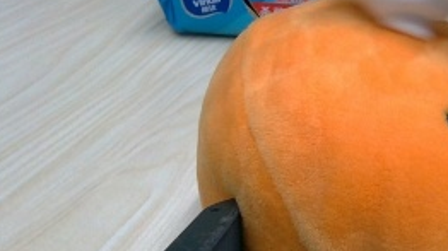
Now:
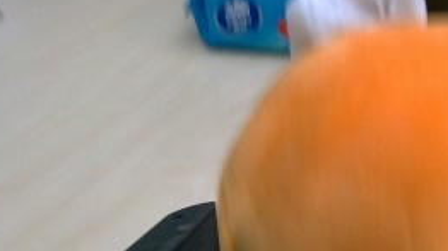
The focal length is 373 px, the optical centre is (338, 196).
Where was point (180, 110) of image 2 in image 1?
[139, 99]
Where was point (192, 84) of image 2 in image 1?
[154, 71]
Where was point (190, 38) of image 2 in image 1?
[155, 22]
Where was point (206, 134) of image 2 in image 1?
[166, 125]
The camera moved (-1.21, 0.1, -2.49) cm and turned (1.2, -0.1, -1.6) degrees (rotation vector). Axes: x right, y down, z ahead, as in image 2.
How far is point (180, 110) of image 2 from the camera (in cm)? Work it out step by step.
Same point in image 1: (139, 99)
Lens distortion: small
Without the rotation = (139, 99) rotated by (-1.2, 0.1, 1.6) degrees = (144, 102)
Disparity in x = 144 - 180 = -36 px
Pixels from centre = 144 - 338 = -194 px
Depth = (focal length * move right - pixels from centre * move ahead) / disparity = (373 * (-1.21) - (-194) * (-2.49)) / (-36) = (-451.33 - 483.06) / (-36) = -934.39 / (-36) = 26.0 cm
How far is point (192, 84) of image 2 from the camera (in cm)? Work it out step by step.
Same point in image 1: (154, 71)
Lens distortion: small
Without the rotation = (154, 71) rotated by (-1.2, 0.1, 1.6) degrees = (159, 75)
Disparity in x = 159 - 192 = -33 px
Pixels from centre = 159 - 338 = -179 px
Depth = (focal length * move right - pixels from centre * move ahead) / disparity = (373 * (-1.21) - (-179) * (-2.49)) / (-33) = (-451.33 - 445.71) / (-33) = -897.04 / (-33) = 27.2 cm
